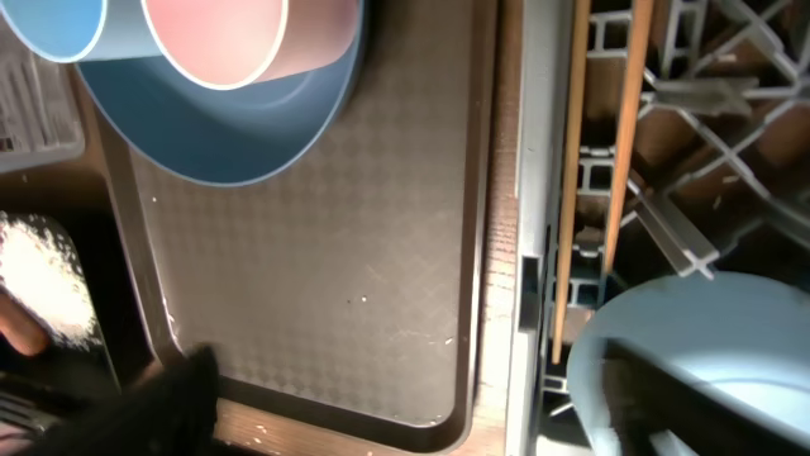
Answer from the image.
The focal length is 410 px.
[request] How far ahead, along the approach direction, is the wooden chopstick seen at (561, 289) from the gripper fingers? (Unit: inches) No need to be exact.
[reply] That'd be 5 in.
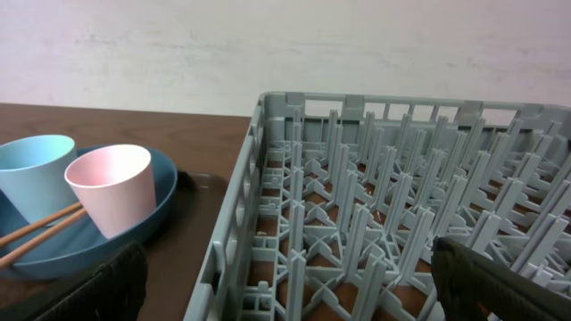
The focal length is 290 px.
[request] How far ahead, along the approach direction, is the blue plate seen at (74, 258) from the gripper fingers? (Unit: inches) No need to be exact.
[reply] That'd be 4 in.
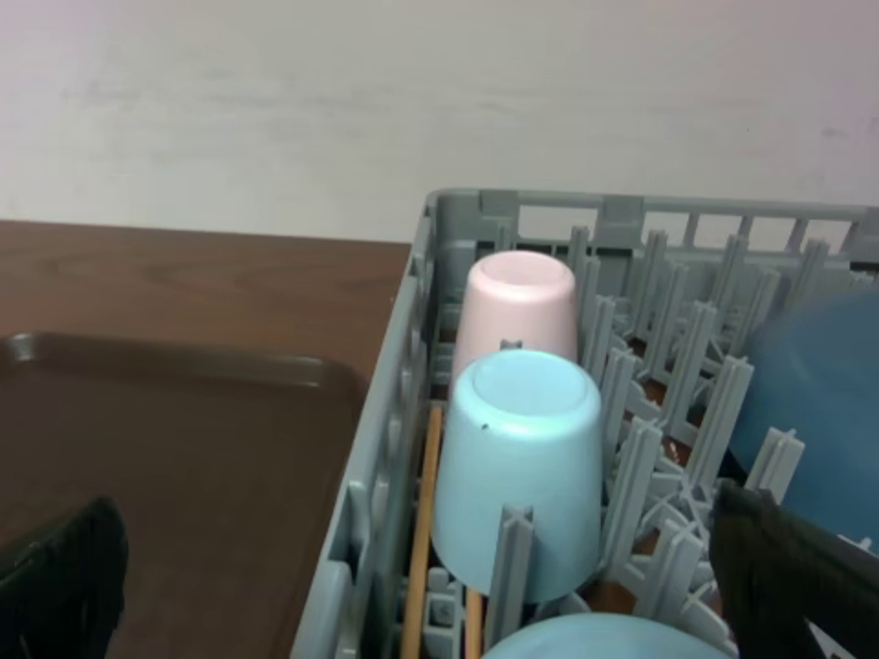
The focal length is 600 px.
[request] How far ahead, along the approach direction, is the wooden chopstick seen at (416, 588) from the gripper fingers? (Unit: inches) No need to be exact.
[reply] That'd be 4 in.
